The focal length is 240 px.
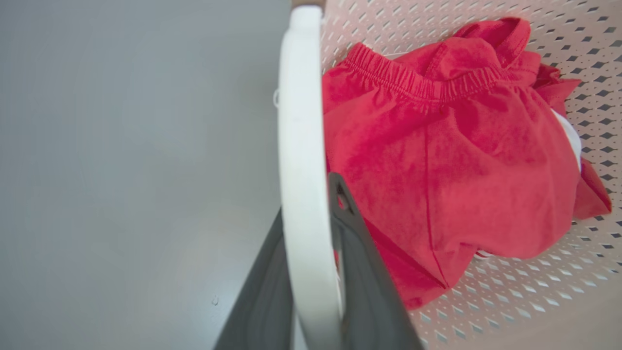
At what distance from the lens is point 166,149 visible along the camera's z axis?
0.23 m

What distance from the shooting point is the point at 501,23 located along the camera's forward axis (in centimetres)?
16.2

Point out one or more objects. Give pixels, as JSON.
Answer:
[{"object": "red clothes", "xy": [452, 160]}, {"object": "handle", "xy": [301, 145]}]

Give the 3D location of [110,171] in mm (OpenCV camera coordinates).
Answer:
(-192, 5, 222)

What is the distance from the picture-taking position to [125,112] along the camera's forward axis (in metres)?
0.23

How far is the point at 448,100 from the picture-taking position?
0.15m

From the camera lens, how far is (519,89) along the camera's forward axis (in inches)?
5.82

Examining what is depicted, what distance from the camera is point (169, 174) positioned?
0.739 ft

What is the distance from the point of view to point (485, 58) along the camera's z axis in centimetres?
15.5

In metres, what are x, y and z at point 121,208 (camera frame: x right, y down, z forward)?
(-0.180, 0.040, 0.221)

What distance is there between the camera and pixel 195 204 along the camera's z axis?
226 mm
